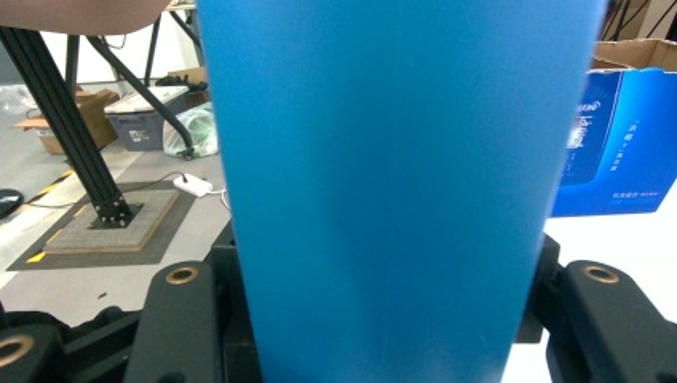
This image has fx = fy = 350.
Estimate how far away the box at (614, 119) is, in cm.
38.1
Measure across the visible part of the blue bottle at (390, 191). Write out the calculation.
Real size ≈ 5.1 cm
Endpoints: (230, 191), (553, 191)
Size in the image = 553 - 230 = 323 px
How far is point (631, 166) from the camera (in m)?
0.349
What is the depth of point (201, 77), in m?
3.108
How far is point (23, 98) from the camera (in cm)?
318.0
